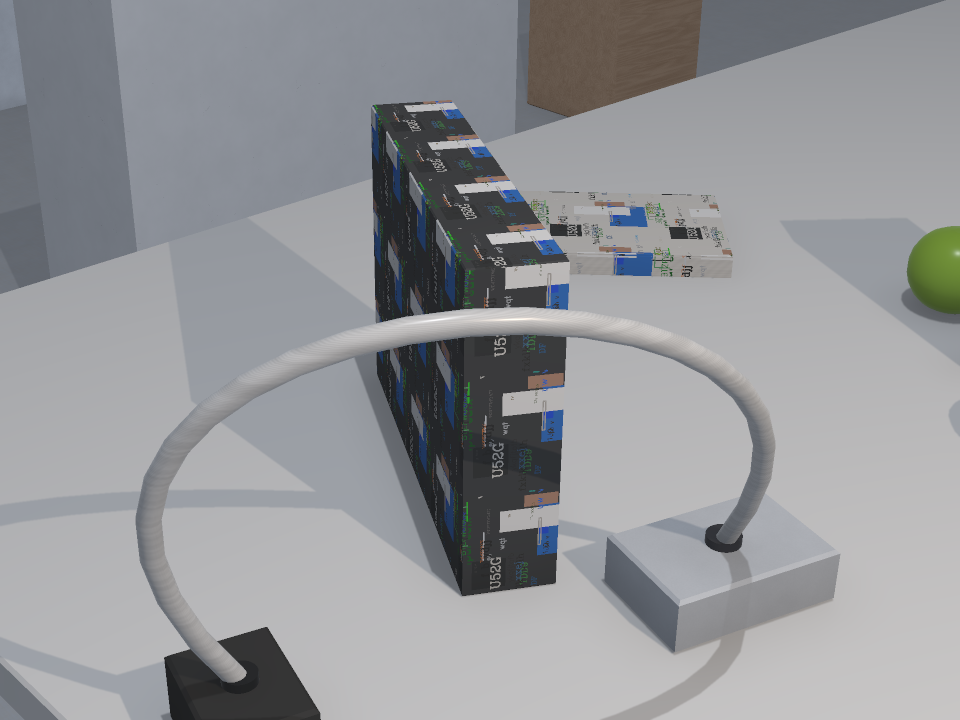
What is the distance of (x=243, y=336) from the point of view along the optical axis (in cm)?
107.6

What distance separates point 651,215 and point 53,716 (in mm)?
704

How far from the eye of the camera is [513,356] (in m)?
0.738

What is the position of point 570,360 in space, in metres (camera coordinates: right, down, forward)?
(0.065, 0.000, 1.049)

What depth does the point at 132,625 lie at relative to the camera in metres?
0.775

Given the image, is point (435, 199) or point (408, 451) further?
point (408, 451)

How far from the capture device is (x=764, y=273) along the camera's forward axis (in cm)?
118.8

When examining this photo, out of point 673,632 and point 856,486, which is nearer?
point 673,632

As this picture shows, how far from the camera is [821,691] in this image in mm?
735

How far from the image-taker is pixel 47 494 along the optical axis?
2.905 ft

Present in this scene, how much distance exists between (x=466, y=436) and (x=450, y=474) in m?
0.051

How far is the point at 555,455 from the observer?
77.2cm

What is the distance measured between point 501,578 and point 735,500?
0.141 meters

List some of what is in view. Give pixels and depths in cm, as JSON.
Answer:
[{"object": "book", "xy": [636, 233], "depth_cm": 121.2}]

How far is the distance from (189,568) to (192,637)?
18.0 centimetres

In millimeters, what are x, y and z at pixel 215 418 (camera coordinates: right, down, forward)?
(-101, 22, 560)

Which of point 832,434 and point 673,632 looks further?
point 832,434

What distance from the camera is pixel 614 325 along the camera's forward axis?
0.576 meters
